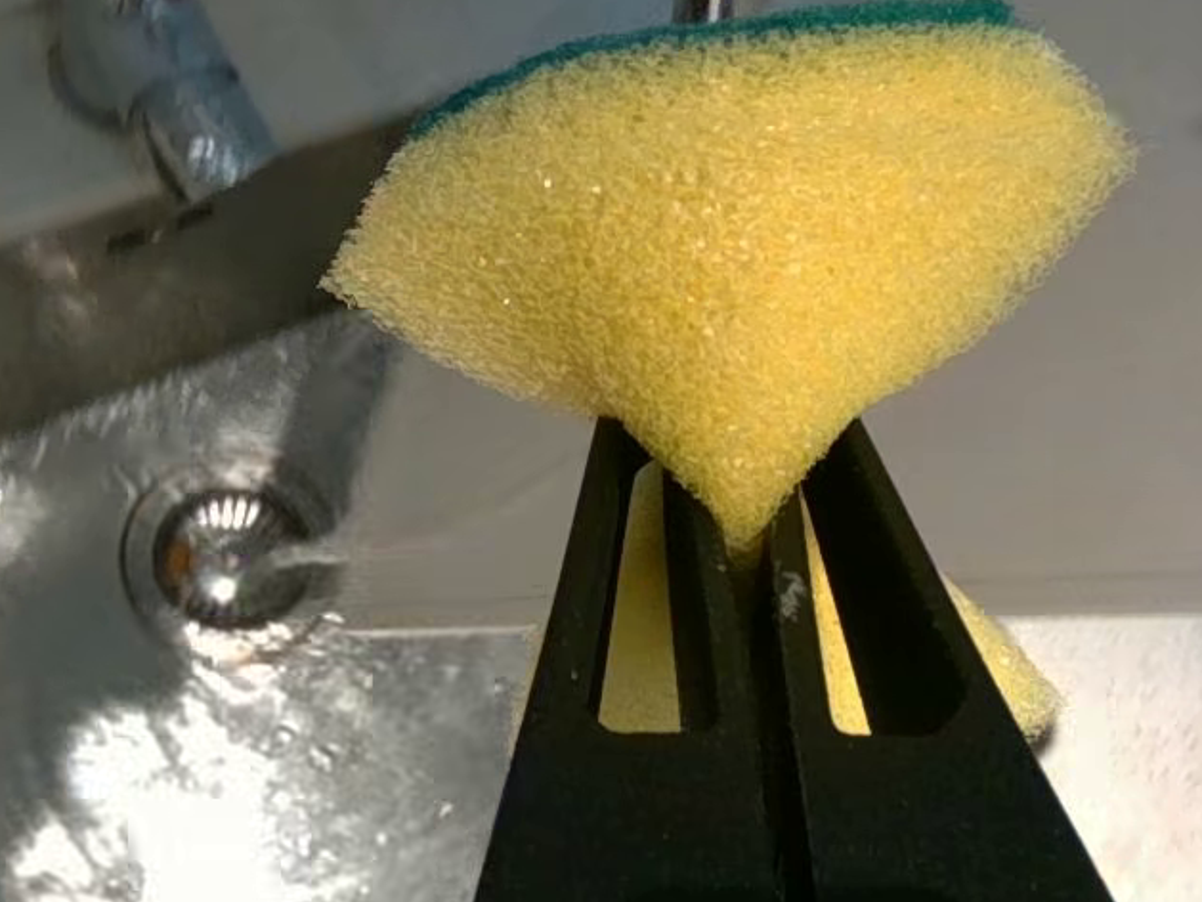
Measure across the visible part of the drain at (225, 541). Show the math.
True size ≈ 7.3 cm
Endpoints: (219, 629), (230, 488)
Size in pixels = √((230 - 219)² + (629 - 488)²) = 141 px
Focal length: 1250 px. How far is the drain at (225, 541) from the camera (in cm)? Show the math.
Distance = focal length × true size / size in pixels = 1250 × 7.3 / 141 = 64.7 cm
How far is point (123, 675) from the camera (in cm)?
60.3
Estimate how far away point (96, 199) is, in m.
0.481
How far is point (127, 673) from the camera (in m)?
0.603
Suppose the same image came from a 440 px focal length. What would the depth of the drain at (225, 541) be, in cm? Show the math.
Distance = focal length × true size / size in pixels = 440 × 7.3 / 141 = 22.8 cm
